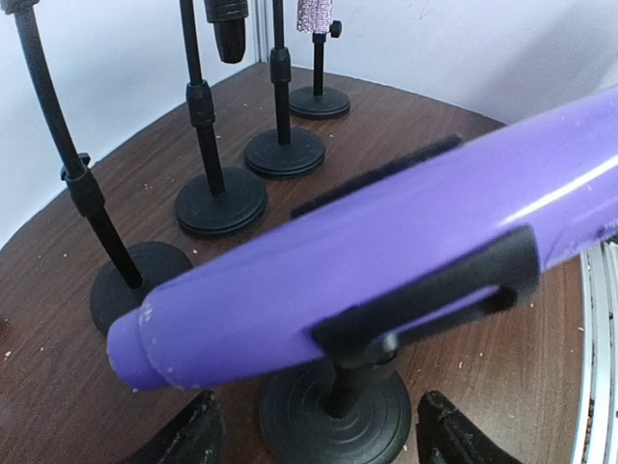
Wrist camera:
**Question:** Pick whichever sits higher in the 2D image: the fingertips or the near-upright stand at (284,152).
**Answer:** The near-upright stand at (284,152)

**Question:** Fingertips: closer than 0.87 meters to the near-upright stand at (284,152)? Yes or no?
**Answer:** Yes

